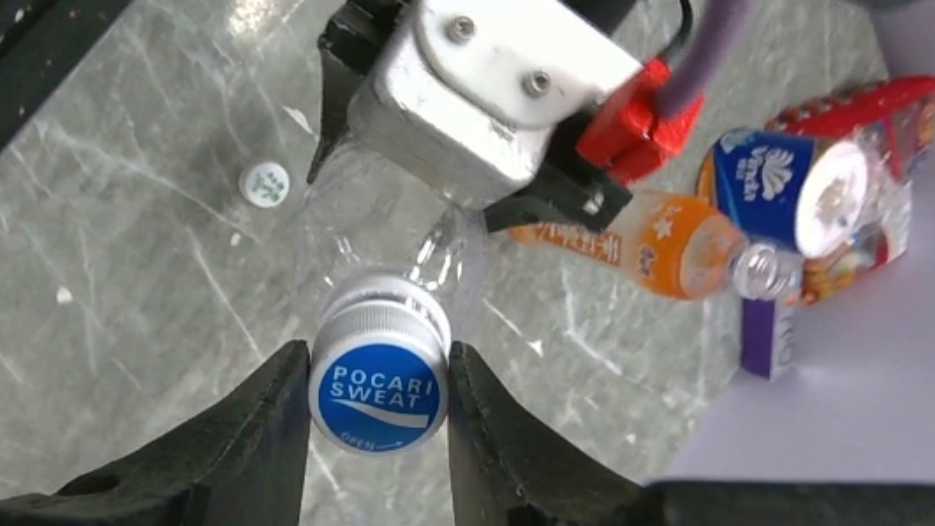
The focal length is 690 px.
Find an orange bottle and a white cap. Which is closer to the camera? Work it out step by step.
Orange bottle: pixel (668, 241), depth: about 40.2 cm
White cap: pixel (382, 343), depth: about 13.3 cm
Compare the depths: 13.3 < 40.2
Closer: white cap
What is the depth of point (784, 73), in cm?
67.8
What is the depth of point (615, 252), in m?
0.43
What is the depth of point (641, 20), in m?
0.57
